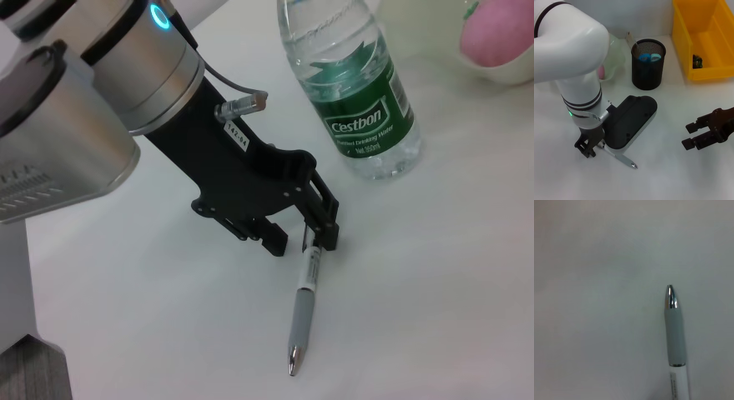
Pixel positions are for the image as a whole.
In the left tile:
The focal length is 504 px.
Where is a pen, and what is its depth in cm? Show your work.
Pixel: (302, 311)
Endpoints: (294, 299), (314, 303)
Size in the image = √((314 - 294)² + (303 - 299)²) = 20 px
Real size ≈ 1.3 cm
Distance from the camera = focal length · real size / size in the image = 504 · 1.3 / 20 = 32.8 cm
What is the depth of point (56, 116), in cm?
17.7
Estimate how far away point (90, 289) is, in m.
0.470
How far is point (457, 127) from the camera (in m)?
0.373
